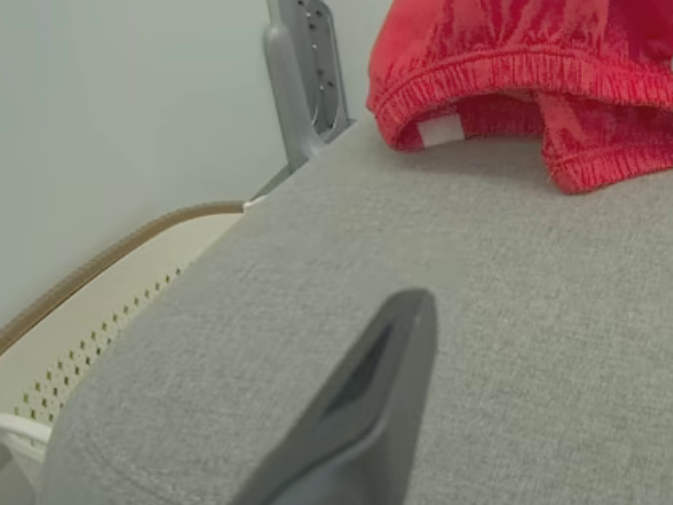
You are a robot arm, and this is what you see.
<question>Which is the more faraway one, the point at (668, 96) or the point at (278, 117)?</question>
<answer>The point at (278, 117) sits farther back.</answer>
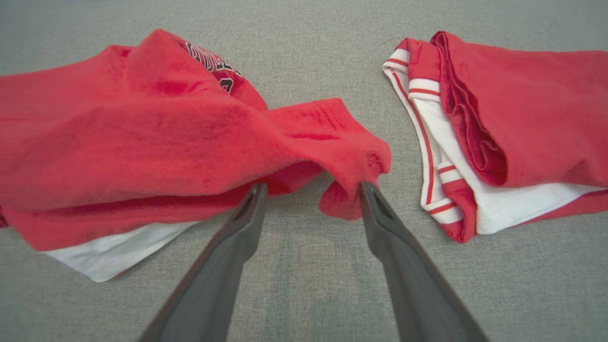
<question>Which is the more faraway one, the point at (409, 71) or the point at (444, 175)?</question>
<answer>The point at (409, 71) sits farther back.</answer>
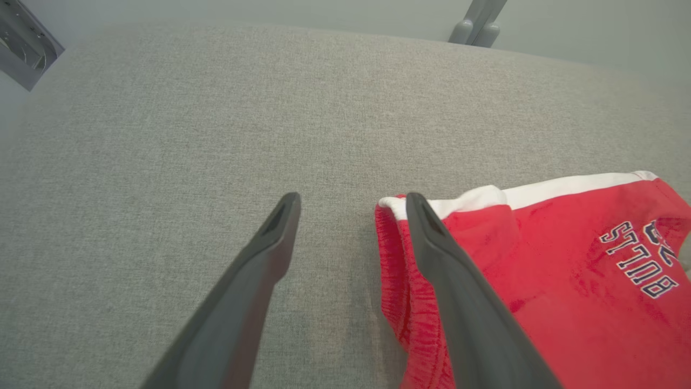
<question>Which is the more faraway one, the point at (533, 218) or the point at (334, 88)?</question>
<answer>The point at (334, 88) sits farther back.</answer>
